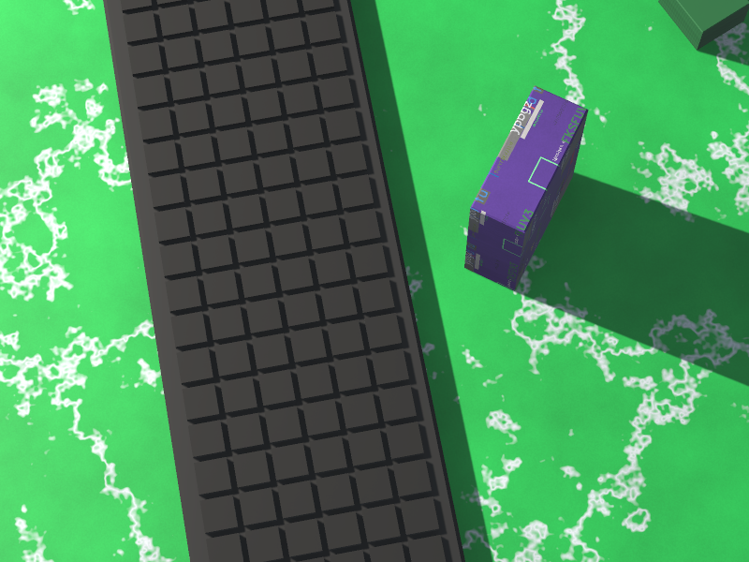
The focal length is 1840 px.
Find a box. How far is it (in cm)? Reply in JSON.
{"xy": [523, 187], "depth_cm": 86.4}
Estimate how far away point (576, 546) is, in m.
0.895
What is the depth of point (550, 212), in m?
0.932
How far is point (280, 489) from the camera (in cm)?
88.9
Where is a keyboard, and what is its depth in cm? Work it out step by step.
Position in the image: (278, 286)
Edges: (149, 301), (404, 262)
Size in the image = √((404 - 149)² + (301 - 262)²) = 258 px
Actual size ≈ 13.0 cm
Distance from the camera = focal length × actual size / size in the image = 1840 × 13.0 / 258 = 92.7 cm
